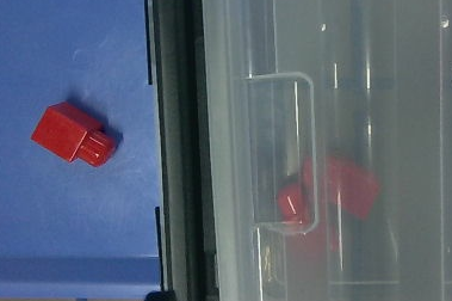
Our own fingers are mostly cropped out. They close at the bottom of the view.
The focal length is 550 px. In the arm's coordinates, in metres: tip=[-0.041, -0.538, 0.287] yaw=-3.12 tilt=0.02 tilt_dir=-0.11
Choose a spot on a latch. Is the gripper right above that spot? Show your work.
Latch: pixel (179, 159)
Spot straight below the gripper: (324, 133)
Error right in the picture: about -0.057 m
Error up in the picture: about 0.032 m (measured parallel to the ground, though from here the point appears below the landing spot)
Picture right, in the arm's axes = (cos(yaw), sin(yaw)) = (cos(-3.12), sin(-3.12)) = (-1.000, -0.022)
Picture up, in the arm's axes = (-sin(yaw), cos(yaw)) = (0.022, -1.000)
Move = error right * picture right + error up * picture up = -0.057 * (-1.000, -0.022) + 0.032 * (0.022, -1.000) = (0.058, -0.031) m
New position = tip + move = (-0.041, -0.538) + (0.058, -0.031) = (0.017, -0.569) m
Length of the move = sqrt(0.058^2 + (-0.031)^2) = 0.066 m
Lined up (within 0.02 m)? 0.066 >= 0.02, so no
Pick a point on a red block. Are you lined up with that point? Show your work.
Red block: pixel (73, 135)
Spot straight below the gripper: (324, 133)
Error right in the picture: about -0.194 m
Error up in the picture: about 0.005 m
Picture right, in the arm's axes = (cos(yaw), sin(yaw)) = (cos(-3.12), sin(-3.12)) = (-1.000, -0.022)
Picture up, in the arm's axes = (-sin(yaw), cos(yaw)) = (0.022, -1.000)
Move = error right * picture right + error up * picture up = -0.194 * (-1.000, -0.022) + 0.005 * (0.022, -1.000) = (0.194, -0.001) m
New position = tip + move = (-0.041, -0.538) + (0.194, -0.001) = (0.153, -0.539) m
Length of the move = sqrt(0.194^2 + (-0.001)^2) = 0.194 m
Lined up (within 0.02 m)? 0.194 >= 0.02, so no
